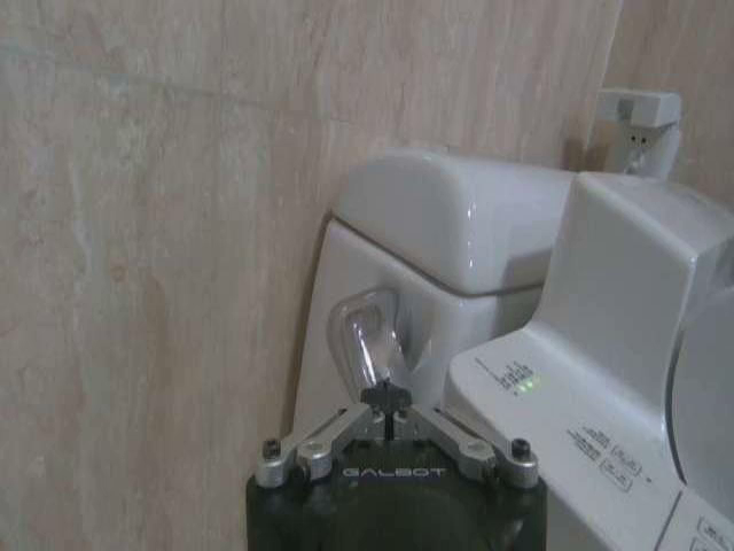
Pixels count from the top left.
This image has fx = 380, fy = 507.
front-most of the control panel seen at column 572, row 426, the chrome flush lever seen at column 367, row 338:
the control panel
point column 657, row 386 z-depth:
19 cm
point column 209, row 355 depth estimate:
32 cm
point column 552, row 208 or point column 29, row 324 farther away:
point column 552, row 208
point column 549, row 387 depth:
19 cm
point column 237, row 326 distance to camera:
33 cm
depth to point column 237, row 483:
37 cm
